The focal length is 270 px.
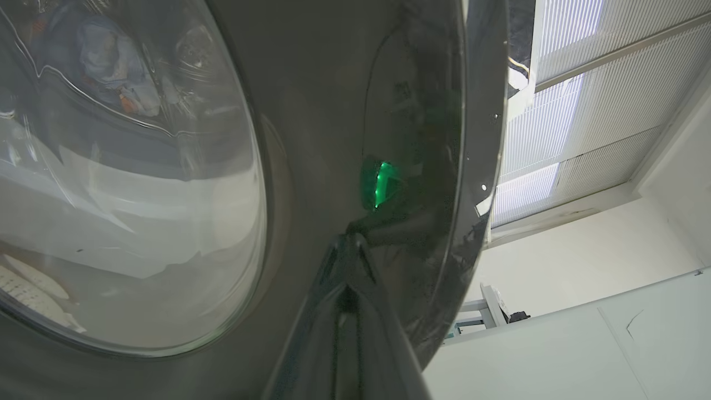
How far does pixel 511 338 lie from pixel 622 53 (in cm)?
126.6

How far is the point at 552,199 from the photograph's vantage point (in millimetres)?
1911

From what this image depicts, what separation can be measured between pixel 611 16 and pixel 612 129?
73.2 cm

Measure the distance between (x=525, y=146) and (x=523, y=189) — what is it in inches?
17.46

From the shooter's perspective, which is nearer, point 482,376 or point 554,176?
point 482,376

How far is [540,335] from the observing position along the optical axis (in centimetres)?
103.0

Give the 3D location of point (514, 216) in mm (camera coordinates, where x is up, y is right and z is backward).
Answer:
(-172, 1185, -2000)

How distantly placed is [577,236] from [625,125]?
79.1 centimetres

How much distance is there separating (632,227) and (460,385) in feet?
5.47

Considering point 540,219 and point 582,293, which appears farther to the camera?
point 540,219

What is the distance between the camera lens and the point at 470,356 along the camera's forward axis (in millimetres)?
1097

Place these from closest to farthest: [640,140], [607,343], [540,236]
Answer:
[607,343] → [640,140] → [540,236]

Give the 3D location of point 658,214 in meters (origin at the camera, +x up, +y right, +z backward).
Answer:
(-0.141, 2.020, -1.696)

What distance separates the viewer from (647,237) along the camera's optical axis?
1.65 m

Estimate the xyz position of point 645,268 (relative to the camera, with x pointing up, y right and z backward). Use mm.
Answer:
(-459, 1788, -1572)

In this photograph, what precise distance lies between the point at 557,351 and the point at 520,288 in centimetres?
88.4

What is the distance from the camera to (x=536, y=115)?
4.175 feet

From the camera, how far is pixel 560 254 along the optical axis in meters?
1.81

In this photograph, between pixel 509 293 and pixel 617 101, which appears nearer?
pixel 617 101

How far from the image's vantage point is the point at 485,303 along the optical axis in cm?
127.1

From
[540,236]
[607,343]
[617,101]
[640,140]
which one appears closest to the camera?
[607,343]

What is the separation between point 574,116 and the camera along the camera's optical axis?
131.1 centimetres

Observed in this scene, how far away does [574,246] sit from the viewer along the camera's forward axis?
70.86 inches
